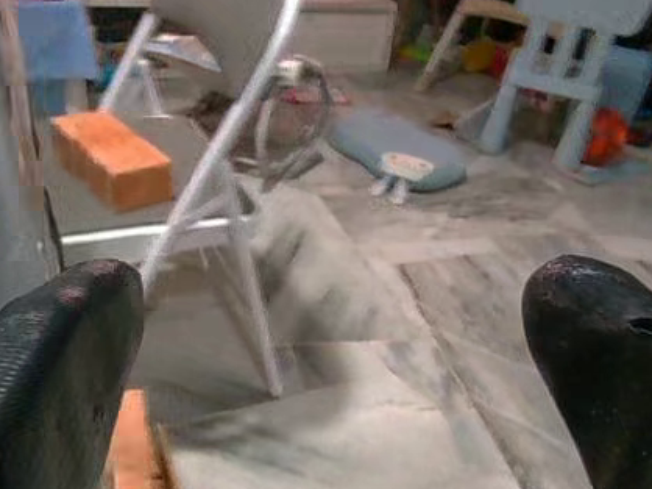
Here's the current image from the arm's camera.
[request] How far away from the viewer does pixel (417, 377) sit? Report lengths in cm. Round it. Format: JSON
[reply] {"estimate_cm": 122}
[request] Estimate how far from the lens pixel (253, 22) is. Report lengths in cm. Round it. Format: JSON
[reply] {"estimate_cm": 80}
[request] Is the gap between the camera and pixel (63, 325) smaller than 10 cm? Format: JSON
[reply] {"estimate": true}
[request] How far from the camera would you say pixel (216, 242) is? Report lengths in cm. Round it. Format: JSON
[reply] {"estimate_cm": 89}
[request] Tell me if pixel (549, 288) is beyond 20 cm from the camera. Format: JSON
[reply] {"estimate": false}
